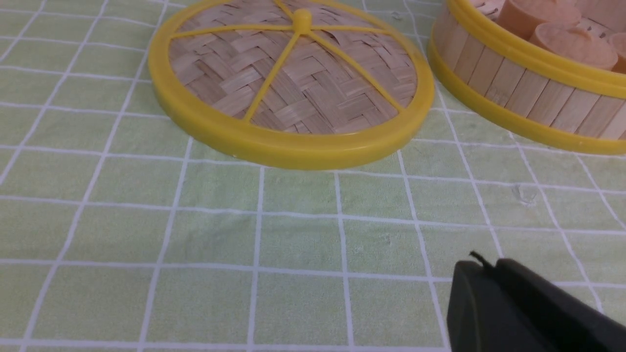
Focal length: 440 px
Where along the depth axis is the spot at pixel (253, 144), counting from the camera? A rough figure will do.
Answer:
28 centimetres.
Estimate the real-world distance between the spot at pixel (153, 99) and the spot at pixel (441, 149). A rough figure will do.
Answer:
21 centimetres.
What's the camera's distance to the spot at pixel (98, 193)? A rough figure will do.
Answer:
25 centimetres.
